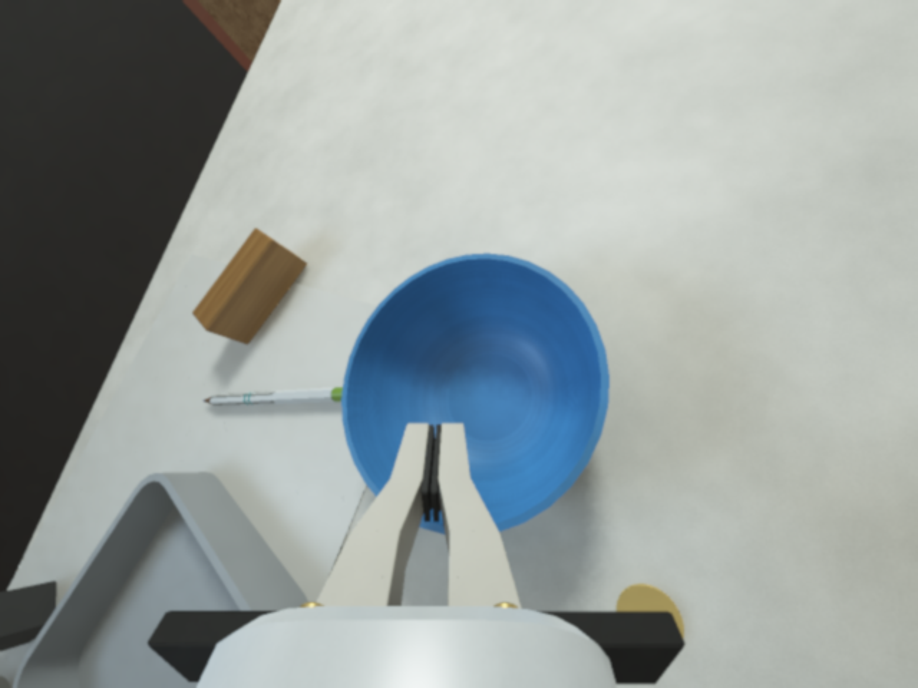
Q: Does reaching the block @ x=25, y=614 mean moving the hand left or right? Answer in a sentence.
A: With the gripper as reference, the block @ x=25, y=614 sits to the left.
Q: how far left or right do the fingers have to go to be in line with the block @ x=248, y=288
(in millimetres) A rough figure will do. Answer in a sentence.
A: In the left-right direction, the block @ x=248, y=288 is displaced from the claw by 154 millimeters to the left.
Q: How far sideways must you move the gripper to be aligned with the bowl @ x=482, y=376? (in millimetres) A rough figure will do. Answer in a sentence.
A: Seen from the wrist camera, the bowl @ x=482, y=376 is offset from the fingertips by 21 millimeters to the right.
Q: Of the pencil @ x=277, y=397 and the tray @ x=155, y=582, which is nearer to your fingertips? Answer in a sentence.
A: Between the pencil @ x=277, y=397 and the tray @ x=155, y=582, the closer to the fingers is the pencil.
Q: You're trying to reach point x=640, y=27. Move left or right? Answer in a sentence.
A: To bring the tool in line with point x=640, y=27, nudge it right.
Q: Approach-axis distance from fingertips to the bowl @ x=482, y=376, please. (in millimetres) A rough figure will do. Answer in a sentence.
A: The approach depth from the fingertips to the bowl @ x=482, y=376 is about 74 millimeters.
